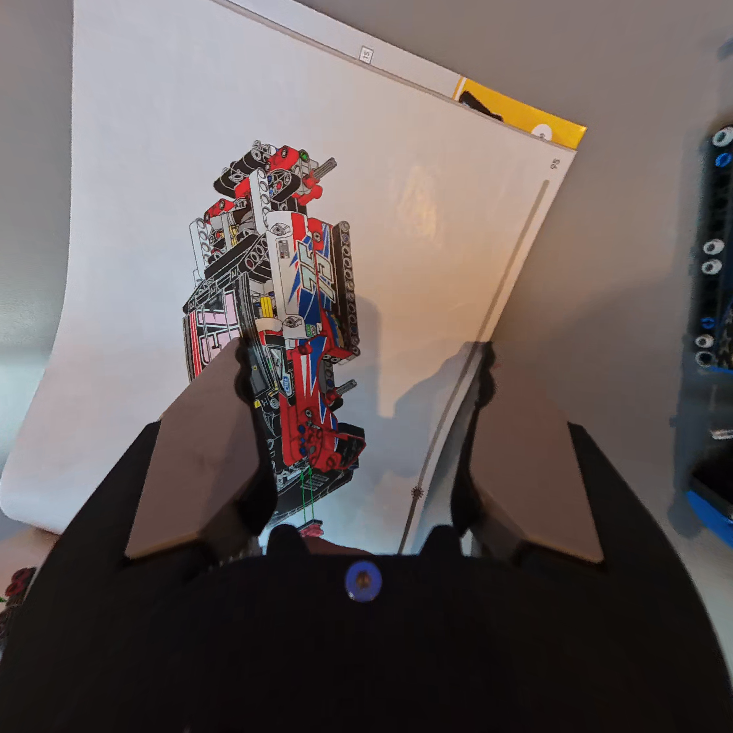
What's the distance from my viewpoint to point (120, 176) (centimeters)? 12.8 cm or so.
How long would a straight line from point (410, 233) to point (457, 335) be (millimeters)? Best guess: 50 mm.
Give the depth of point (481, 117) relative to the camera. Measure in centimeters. That's 12.2 cm.
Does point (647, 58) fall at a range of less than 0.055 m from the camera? no
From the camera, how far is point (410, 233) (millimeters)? Somewhere near 133 mm.
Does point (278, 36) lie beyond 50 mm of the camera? yes
